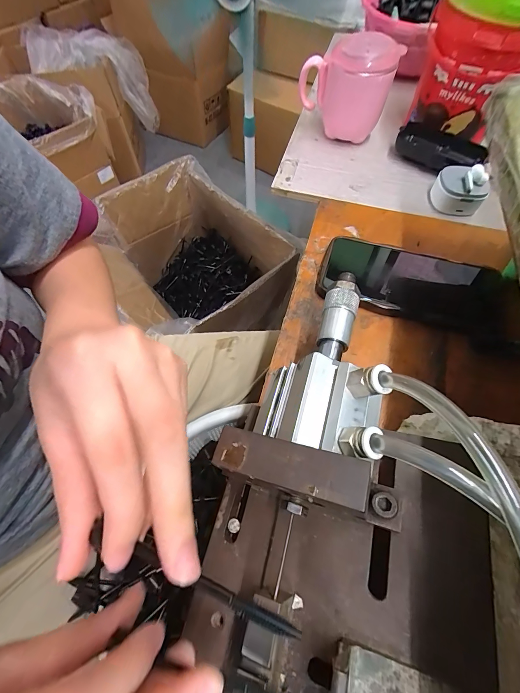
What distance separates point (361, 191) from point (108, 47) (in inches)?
59.74

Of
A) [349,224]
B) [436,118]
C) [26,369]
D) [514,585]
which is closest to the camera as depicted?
[514,585]

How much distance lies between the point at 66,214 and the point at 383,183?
13.93 inches

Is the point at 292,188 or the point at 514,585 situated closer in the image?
the point at 514,585

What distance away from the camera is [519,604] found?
0.154 metres

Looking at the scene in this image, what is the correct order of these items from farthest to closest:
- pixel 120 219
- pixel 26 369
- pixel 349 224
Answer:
pixel 120 219 > pixel 349 224 > pixel 26 369

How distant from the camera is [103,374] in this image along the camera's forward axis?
0.121 meters

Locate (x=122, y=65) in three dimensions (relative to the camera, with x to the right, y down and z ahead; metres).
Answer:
(-0.557, -1.137, 1.232)

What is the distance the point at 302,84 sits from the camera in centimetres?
39.5

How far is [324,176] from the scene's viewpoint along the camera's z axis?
1.300 ft

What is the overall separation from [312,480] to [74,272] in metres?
0.245

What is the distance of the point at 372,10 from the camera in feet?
1.536

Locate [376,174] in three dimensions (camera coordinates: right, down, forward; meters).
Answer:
(0.149, -0.220, 0.396)

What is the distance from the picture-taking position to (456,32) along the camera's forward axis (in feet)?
1.073

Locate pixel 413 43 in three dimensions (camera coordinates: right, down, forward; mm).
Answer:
(229, -454, 462)

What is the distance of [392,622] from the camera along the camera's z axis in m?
0.152

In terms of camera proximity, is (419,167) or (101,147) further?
(101,147)

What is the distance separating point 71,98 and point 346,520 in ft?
4.708

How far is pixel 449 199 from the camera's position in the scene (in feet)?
1.148

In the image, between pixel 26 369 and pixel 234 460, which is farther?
pixel 26 369

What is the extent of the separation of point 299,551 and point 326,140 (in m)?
0.485

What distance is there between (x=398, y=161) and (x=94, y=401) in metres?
0.465

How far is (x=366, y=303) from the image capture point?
0.959 ft
